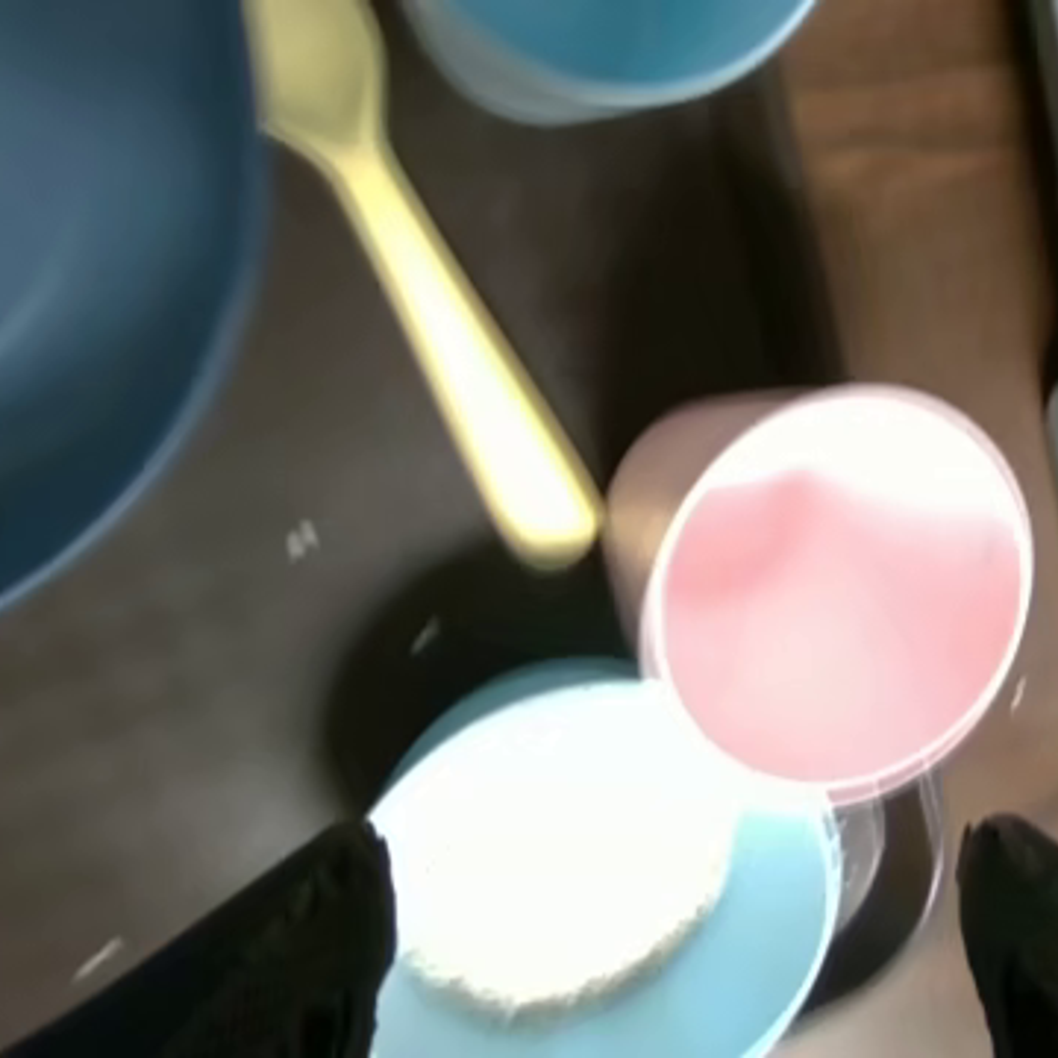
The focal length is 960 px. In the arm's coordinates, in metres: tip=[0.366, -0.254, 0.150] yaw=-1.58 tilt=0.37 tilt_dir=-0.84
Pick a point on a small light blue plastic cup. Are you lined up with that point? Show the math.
Small light blue plastic cup: pixel (598, 77)
Where the gripper would land: (493, 541)
Gap right in the image ≈ 0.010 m
Gap up in the image ≈ 0.092 m
Image right, in the arm's axes = (cos(yaw), sin(yaw)) = (cos(-1.58), sin(-1.58)) = (-0.009, -1.000)
Image up, in the arm's axes = (-sin(yaw), cos(yaw)) = (1.000, -0.009)
Move = gap right · image right + gap up · image up = 0.010 · (-0.009, -1.000) + 0.092 · (1.000, -0.009) = (0.092, -0.011) m
New position = tip + move = (0.366, -0.254) + (0.092, -0.011) = (0.458, -0.265) m
Distance to move = √(0.092² + (-0.011)²) = 0.093 m
Lined up (within 0.02 m)? 0.093 ≥ 0.02, so no
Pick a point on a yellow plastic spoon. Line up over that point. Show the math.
Yellow plastic spoon: pixel (495, 421)
Where the gripper would land: (493, 541)
Gap right in the image ≈ 0.001 m
Gap up in the image ≈ 0.031 m
Image right, in the arm's axes = (cos(yaw), sin(yaw)) = (cos(-1.58), sin(-1.58)) = (-0.009, -1.000)
Image up, in the arm's axes = (-sin(yaw), cos(yaw)) = (1.000, -0.009)
Move = gap right · image right + gap up · image up = 0.001 · (-0.009, -1.000) + 0.031 · (1.000, -0.009) = (0.031, -0.001) m
New position = tip + move = (0.366, -0.254) + (0.031, -0.001) = (0.397, -0.255) m
Distance to move = √(0.031² + (-0.001)²) = 0.031 m
Lined up to begin with (within 0.02 m)? 0.031 ≥ 0.02, so no
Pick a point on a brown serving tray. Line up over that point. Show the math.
Brown serving tray: pixel (19, 797)
Where the gripper would land: (493, 541)
Gap right in the image ≈ -0.112 m
Gap up in the image ≈ -0.058 m
Image right, in the arm's axes = (cos(yaw), sin(yaw)) = (cos(-1.58), sin(-1.58)) = (-0.009, -1.000)
Image up, in the arm's axes = (-sin(yaw), cos(yaw)) = (1.000, -0.009)
Move = gap right · image right + gap up · image up = -0.112 · (-0.009, -1.000) + (-0.058) · (1.000, -0.009) = (-0.057, 0.113) m
New position = tip + move = (0.366, -0.254) + (-0.057, 0.113) = (0.309, -0.141) m
Distance to move = √((-0.057)² + 0.113²) = 0.127 m
Lined up to begin with (within 0.02 m)? 0.127 ≥ 0.02, so no
